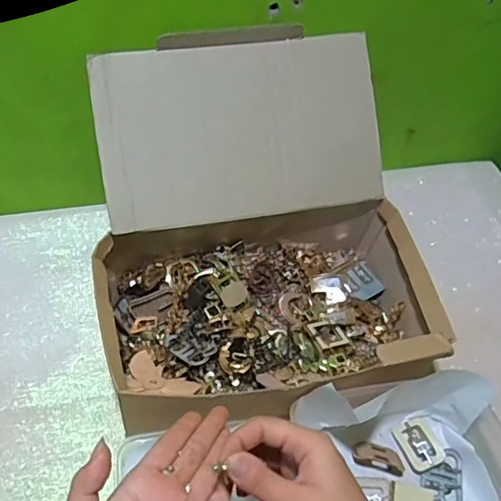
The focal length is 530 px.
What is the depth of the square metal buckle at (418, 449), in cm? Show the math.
Opposite edges: (405, 421), (432, 468)
Real size: about 5.5 cm
Apparent size = sqrt((432 - 405)^2 + (468 - 421)^2) = 54 px
Depth = focal length * real size / apparent size = 530 * 5.5 / 54 = 54.0 cm
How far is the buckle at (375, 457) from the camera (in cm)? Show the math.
Opposite edges: (351, 449), (403, 465)
Real size: about 5.4 cm
Apparent size = sqrt((403 - 351)^2 + (465 - 449)^2) = 54 px
Depth = focal length * real size / apparent size = 530 * 5.4 / 54 = 53.0 cm
